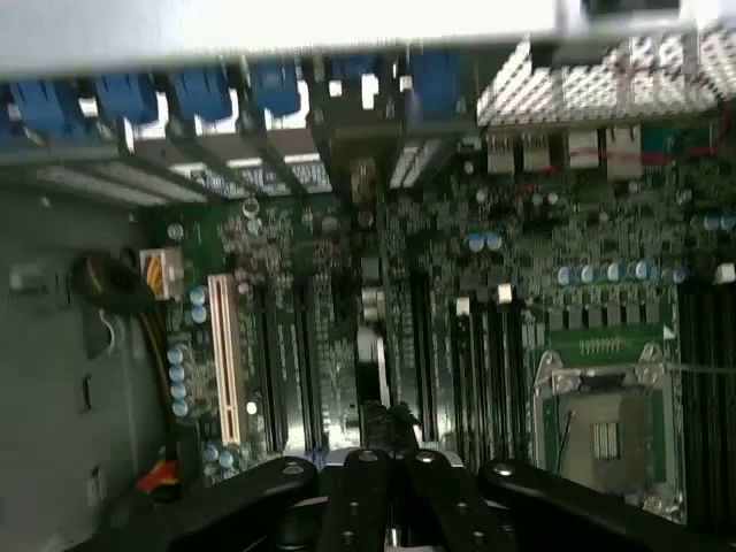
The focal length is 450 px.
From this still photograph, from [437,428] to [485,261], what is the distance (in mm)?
92

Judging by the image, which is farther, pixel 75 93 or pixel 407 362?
pixel 407 362

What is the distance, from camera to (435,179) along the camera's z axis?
0.776ft

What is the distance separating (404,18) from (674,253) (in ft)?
0.730

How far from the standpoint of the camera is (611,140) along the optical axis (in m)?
0.210

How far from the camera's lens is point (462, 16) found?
8.8 cm

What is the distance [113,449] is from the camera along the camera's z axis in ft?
0.647

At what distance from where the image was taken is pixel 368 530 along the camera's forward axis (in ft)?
0.255

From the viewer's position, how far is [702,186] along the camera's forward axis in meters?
0.240

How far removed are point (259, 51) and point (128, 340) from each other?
0.571 ft

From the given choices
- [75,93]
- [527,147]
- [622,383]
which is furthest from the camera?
[622,383]

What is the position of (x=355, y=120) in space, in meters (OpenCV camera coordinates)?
(-0.003, -0.047, 0.131)

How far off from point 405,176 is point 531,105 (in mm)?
59

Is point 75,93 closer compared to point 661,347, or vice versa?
point 75,93

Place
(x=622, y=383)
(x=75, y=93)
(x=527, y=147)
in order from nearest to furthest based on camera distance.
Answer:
(x=75, y=93)
(x=527, y=147)
(x=622, y=383)

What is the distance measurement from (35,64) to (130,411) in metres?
0.169

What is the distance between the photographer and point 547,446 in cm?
24.2

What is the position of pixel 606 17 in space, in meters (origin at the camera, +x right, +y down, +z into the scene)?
(0.048, -0.053, 0.089)

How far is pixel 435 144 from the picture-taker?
148mm

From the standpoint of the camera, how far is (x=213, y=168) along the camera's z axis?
16.6 centimetres

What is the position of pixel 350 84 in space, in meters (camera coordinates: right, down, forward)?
(-0.005, -0.056, 0.127)

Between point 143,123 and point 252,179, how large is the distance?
6.8 cm

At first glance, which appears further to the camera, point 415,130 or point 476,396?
point 476,396
